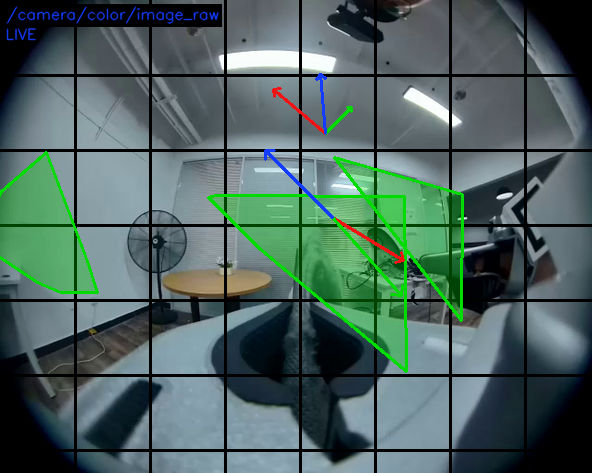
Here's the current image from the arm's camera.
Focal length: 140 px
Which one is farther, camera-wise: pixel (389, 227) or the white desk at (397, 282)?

Probably pixel (389, 227).

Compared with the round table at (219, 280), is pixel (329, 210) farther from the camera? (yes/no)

Yes

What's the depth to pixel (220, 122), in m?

About 1.87m.

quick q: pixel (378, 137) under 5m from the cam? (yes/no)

Yes

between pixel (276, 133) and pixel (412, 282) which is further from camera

Pixel (276, 133) is more distant.

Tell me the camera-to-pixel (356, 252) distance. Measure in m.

1.99m.

